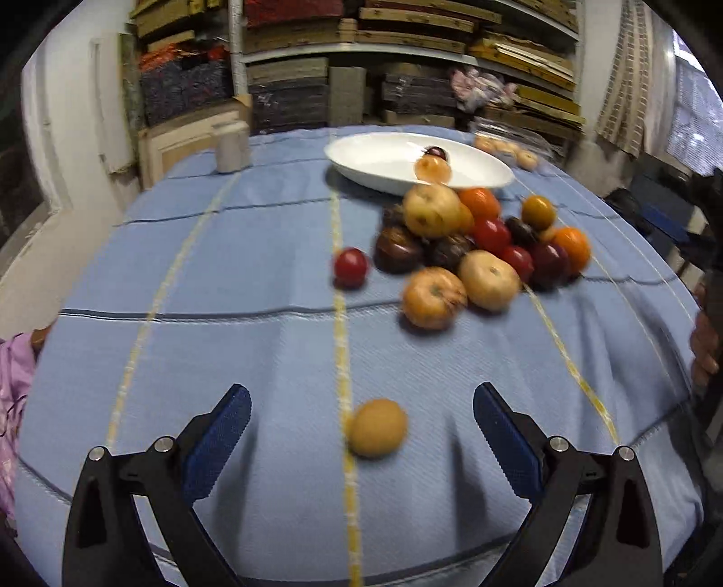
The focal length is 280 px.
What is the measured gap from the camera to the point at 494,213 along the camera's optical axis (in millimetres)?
232

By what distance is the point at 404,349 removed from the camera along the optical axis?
169 mm

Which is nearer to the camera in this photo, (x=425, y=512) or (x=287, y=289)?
(x=425, y=512)

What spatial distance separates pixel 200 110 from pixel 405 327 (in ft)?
4.775

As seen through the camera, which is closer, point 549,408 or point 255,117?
point 549,408

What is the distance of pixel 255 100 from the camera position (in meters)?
1.007

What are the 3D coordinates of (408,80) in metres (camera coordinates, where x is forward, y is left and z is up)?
(1.014, -0.221, 1.114)

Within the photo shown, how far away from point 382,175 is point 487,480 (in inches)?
10.28

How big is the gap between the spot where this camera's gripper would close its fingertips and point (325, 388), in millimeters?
31

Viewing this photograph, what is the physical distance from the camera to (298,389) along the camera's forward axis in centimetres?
15.0

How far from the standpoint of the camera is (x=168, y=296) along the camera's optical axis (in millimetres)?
197

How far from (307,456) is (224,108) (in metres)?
1.441

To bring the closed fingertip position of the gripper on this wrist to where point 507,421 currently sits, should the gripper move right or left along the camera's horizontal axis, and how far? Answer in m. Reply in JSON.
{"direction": "right", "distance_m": 0.048}

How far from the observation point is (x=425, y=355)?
0.547ft

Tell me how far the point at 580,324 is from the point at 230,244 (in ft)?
1.075

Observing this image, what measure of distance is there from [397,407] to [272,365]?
8.0 cm

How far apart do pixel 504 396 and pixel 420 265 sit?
0.390 ft

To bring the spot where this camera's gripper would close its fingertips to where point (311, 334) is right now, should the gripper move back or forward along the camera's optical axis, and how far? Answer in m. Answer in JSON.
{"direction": "forward", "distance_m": 0.046}

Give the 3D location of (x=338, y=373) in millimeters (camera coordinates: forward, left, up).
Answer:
(158, 14, -38)

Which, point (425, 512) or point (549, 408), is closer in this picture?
point (425, 512)

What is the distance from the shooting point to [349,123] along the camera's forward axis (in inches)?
46.82

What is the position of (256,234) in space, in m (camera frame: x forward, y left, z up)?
(0.254, 0.105, 0.072)

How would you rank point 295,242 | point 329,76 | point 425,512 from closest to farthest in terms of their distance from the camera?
point 425,512
point 295,242
point 329,76

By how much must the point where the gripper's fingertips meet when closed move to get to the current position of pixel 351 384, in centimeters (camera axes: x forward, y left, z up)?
(2.3, 0.6, -0.9)

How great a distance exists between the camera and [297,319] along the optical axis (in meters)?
0.184

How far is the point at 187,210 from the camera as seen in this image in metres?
0.299

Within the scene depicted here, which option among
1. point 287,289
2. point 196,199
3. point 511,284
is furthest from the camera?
point 196,199
